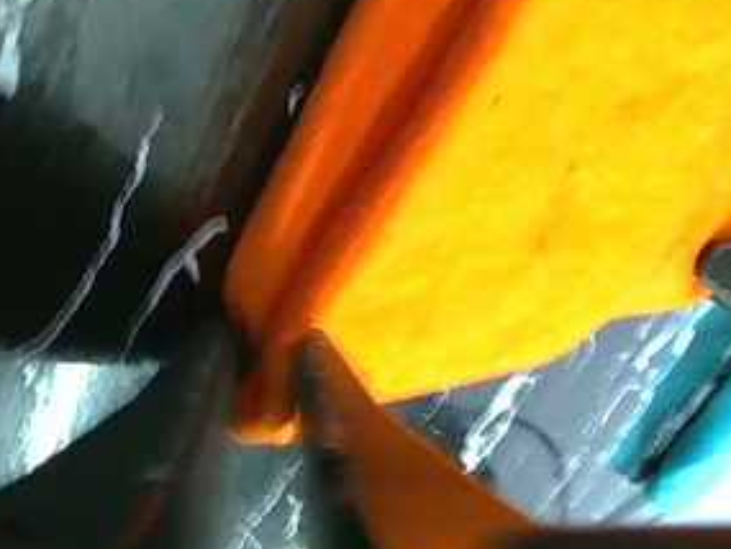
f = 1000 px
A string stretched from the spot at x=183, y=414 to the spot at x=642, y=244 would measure 0.16 m.
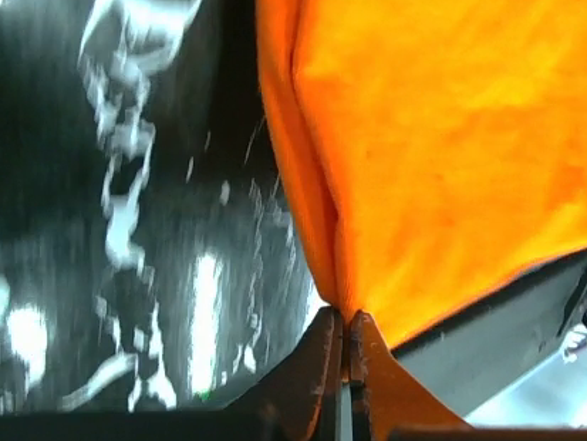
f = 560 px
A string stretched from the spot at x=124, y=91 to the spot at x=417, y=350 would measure 0.23 m.
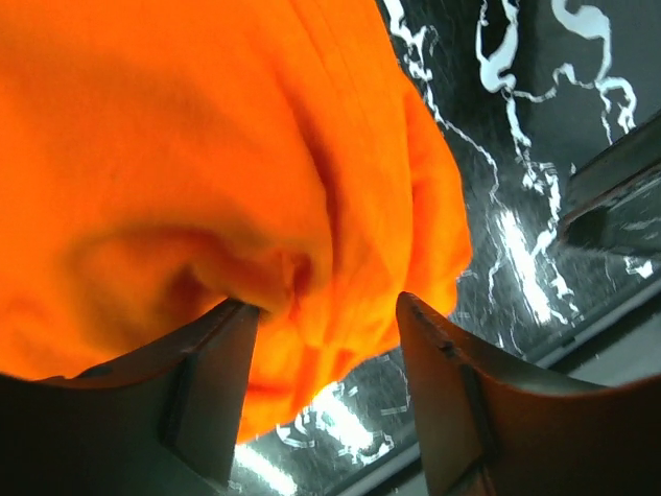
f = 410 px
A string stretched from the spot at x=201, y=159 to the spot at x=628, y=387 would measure 0.12 m.
